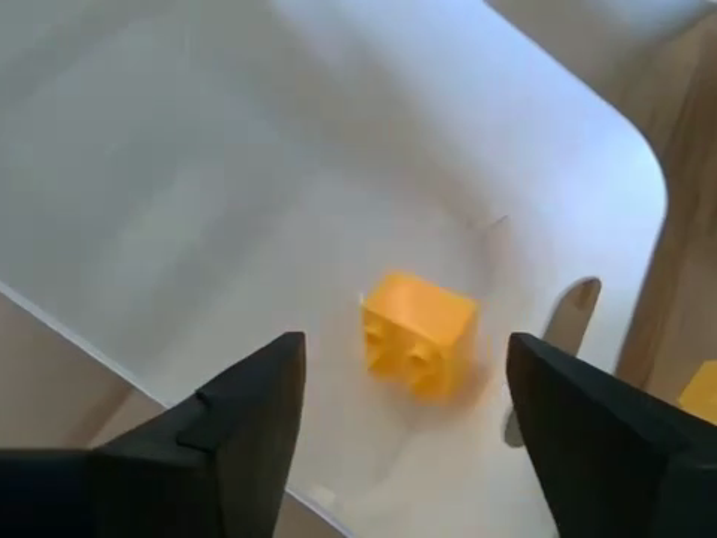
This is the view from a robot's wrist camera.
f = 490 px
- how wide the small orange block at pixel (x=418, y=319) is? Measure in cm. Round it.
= 4
